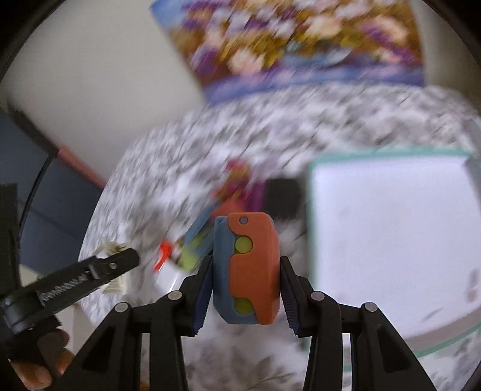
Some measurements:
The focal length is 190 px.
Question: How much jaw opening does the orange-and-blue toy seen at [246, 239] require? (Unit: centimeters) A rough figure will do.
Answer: Around 4 centimeters

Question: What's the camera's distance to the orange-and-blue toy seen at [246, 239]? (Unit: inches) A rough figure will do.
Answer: Around 4 inches

